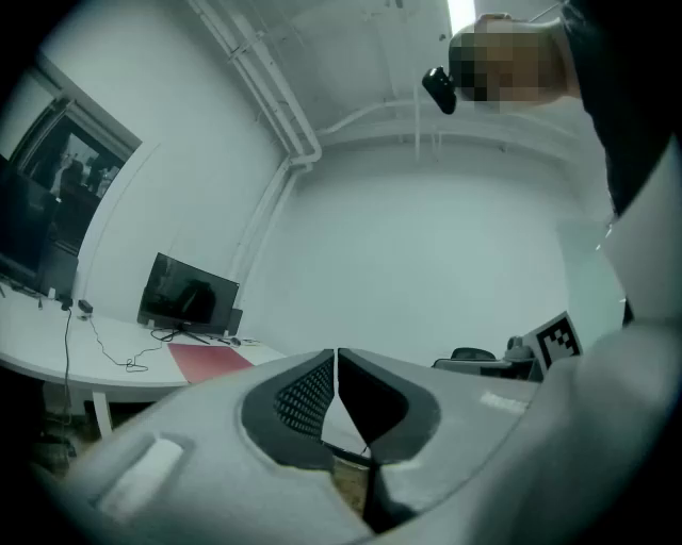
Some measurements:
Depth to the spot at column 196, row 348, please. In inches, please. 28.7 in
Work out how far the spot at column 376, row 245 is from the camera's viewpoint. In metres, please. 1.425 m
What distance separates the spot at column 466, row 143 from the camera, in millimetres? 1521 mm
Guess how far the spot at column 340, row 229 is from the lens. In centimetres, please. 159.8 cm
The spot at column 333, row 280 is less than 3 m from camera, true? yes
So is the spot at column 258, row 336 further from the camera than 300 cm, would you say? no
